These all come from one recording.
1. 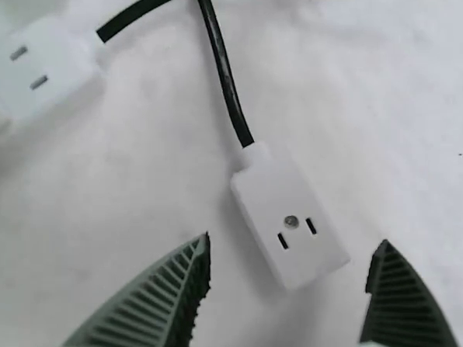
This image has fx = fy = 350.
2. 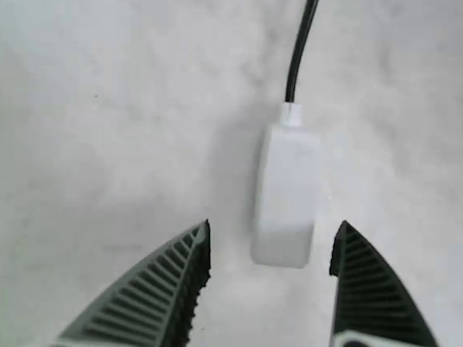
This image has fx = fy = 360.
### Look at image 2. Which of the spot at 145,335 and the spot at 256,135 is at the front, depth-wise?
That would be the spot at 145,335.

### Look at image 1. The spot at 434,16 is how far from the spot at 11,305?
Roughly 22.0 centimetres in a straight line.

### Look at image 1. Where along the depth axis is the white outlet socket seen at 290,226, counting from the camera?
I'd say 13.5 centimetres.

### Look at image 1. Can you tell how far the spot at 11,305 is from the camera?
Maybe 15.4 centimetres.

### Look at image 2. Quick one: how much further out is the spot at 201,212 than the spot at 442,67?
The spot at 201,212 is farther by 2.6 centimetres.

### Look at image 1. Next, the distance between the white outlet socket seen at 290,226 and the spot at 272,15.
8.7 centimetres

